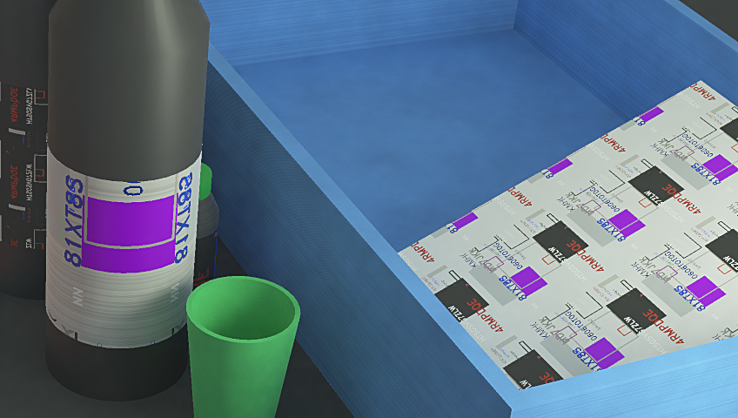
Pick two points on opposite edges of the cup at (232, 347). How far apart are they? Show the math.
True size: about 5.8 cm
Opposite edges: (189, 347), (291, 347)
Size in the image = 291 - 189 = 102 px
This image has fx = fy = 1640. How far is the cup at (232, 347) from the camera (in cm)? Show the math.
Distance from the camera = focal length * true size / size in the image = 1640 * 5.8 / 102 = 93.3 cm
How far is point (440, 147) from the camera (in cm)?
129.2
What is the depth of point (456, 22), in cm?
145.8
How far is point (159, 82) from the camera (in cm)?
88.1
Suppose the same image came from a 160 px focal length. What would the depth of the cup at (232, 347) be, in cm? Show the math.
Distance from the camera = focal length * true size / size in the image = 160 * 5.8 / 102 = 9.1 cm
